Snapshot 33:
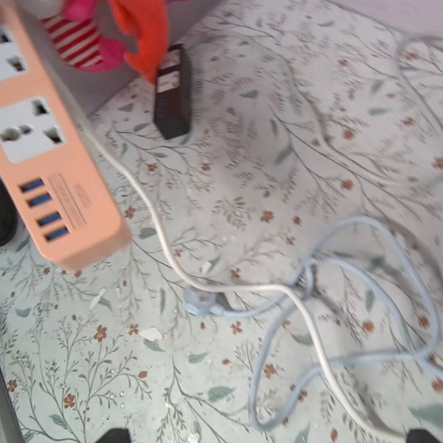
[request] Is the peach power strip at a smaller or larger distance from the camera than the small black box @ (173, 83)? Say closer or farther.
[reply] closer
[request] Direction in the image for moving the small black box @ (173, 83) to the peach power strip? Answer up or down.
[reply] down
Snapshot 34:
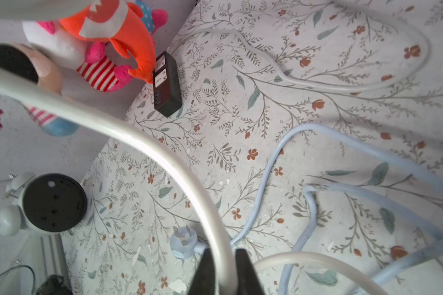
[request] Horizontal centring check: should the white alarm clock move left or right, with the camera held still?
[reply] right
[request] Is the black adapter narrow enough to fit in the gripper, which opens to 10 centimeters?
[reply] yes
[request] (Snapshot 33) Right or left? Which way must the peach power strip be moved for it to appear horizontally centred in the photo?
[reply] right
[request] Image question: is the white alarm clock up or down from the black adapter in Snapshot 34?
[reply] down
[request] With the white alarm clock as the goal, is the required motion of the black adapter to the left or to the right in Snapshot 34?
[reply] left
